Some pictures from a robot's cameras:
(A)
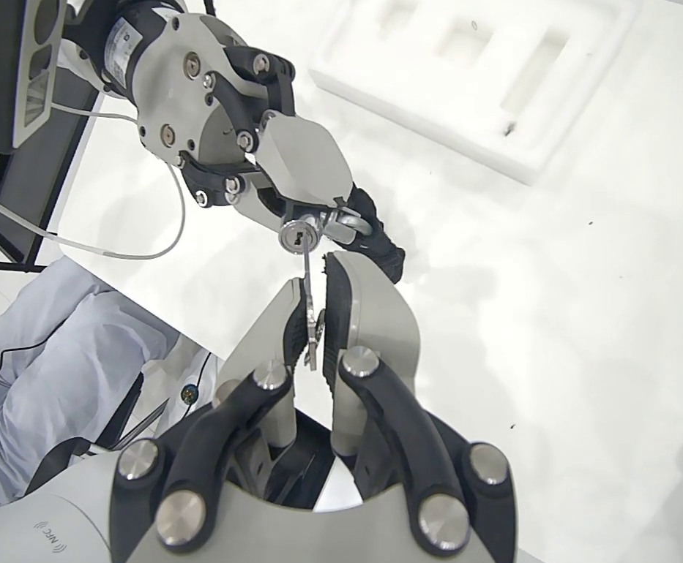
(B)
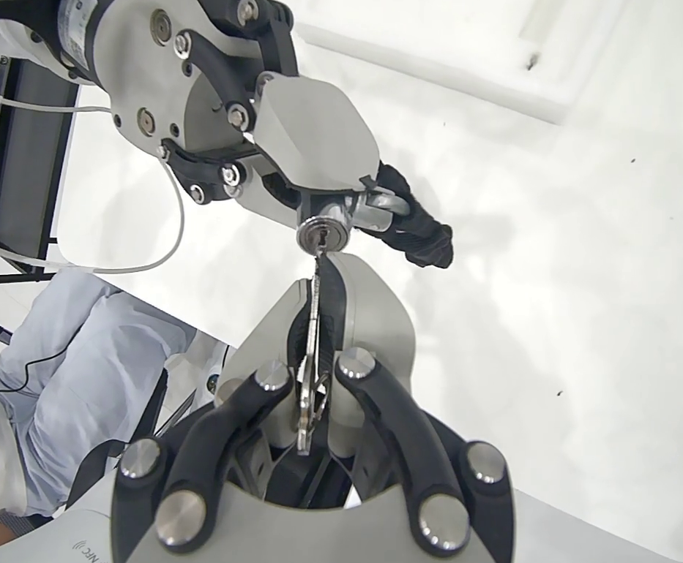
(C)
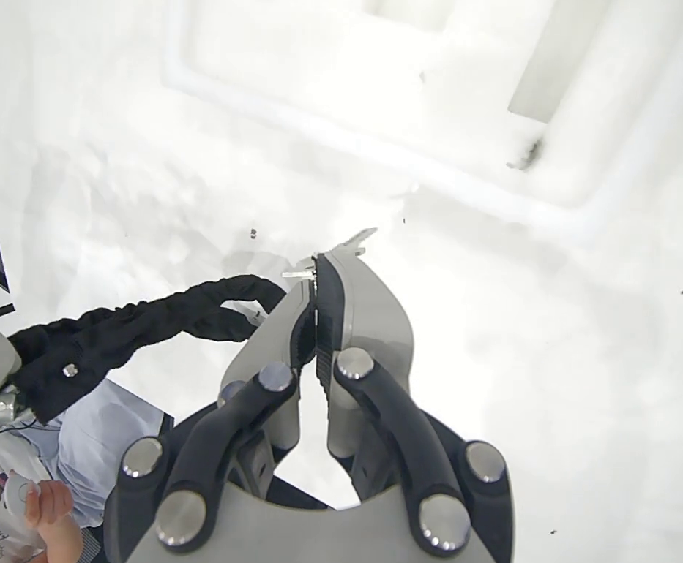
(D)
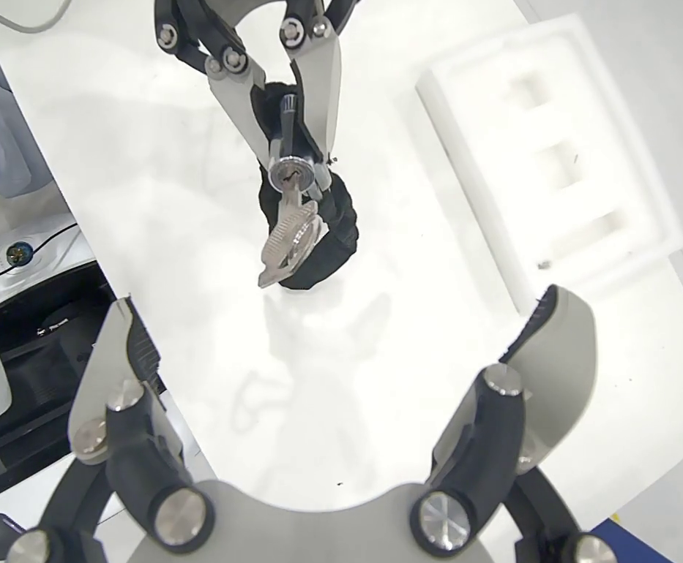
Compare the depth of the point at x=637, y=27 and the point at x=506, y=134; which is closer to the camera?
the point at x=506, y=134

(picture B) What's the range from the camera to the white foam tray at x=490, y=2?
about 32.2 cm

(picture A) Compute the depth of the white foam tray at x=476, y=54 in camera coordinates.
about 38.5 cm

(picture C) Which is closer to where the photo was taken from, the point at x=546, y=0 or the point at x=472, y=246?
the point at x=546, y=0

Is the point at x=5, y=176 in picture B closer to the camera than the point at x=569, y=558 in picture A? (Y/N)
N

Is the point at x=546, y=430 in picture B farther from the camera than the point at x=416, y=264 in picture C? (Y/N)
Y

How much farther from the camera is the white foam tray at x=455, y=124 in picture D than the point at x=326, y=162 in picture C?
12.3 cm

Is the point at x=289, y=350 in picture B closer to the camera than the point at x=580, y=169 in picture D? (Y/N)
Y

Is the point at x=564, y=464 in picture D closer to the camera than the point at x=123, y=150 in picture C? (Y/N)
N

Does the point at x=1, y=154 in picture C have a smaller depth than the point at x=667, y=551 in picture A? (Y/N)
N

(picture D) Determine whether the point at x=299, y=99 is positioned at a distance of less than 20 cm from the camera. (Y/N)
Y

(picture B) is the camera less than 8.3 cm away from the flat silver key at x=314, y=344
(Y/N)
N

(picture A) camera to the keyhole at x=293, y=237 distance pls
about 16.3 cm

